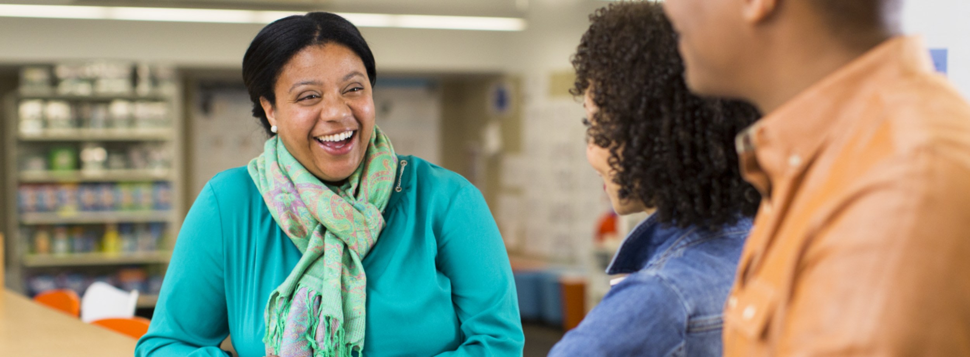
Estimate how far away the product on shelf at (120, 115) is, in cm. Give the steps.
Opposite edges: (120, 99), (120, 128)
Real size ≈ 25.0 cm
Size in pixels = 128 − 99 = 29 px
Focal length ≈ 830 px
Depth = focal length × real size / size in pixels = 830 × 25.0 / 29 = 715.5 cm
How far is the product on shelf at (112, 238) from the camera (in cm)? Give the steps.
Opposite edges: (111, 223), (111, 253)
Real size ≈ 26.7 cm
Size in pixels = 253 − 223 = 30 px
Depth = focal length × real size / size in pixels = 830 × 26.7 / 30 = 738.7 cm
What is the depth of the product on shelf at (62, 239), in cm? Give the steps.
Opposite edges: (61, 225), (61, 254)
Real size ≈ 24.8 cm
Size in pixels = 254 − 225 = 29 px
Depth = focal length × real size / size in pixels = 830 × 24.8 / 29 = 709.8 cm
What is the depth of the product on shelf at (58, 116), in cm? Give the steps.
Opposite edges: (44, 114), (75, 114)
Real size ≈ 26.3 cm
Size in pixels = 75 − 44 = 31 px
Depth = focal length × real size / size in pixels = 830 × 26.3 / 31 = 704.2 cm
